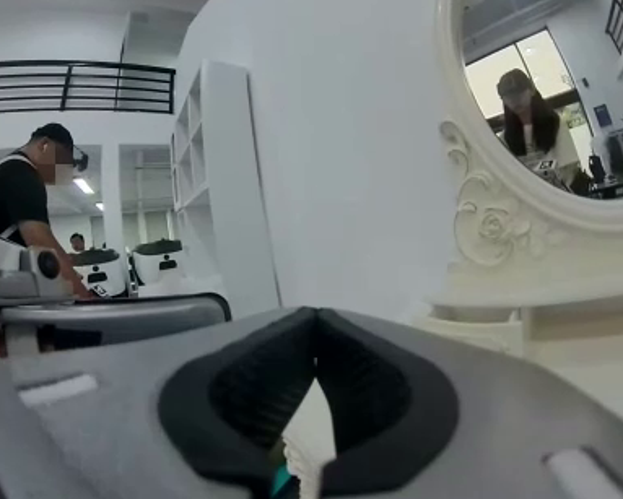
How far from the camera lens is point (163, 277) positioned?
2.07 m

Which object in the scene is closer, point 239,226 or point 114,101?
point 239,226

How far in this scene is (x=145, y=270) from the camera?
202.3 centimetres

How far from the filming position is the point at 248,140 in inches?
42.50

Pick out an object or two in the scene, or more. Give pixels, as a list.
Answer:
- mirror (576, 64)

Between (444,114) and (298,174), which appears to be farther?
(298,174)

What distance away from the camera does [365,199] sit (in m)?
0.68

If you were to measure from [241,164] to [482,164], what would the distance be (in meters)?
0.97

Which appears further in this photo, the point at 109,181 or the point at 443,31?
the point at 109,181

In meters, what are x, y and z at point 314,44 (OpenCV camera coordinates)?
(0.007, -0.727, 0.680)

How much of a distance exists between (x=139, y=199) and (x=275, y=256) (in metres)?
3.65

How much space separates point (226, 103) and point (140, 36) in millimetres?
4077

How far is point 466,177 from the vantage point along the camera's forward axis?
1.384 ft

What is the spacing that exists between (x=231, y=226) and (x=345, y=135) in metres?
0.63

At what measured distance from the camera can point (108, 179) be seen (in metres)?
2.29

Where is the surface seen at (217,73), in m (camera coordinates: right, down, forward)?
(-0.485, -0.842, 0.963)

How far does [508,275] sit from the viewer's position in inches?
16.12

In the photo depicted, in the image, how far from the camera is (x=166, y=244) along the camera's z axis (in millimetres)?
2157
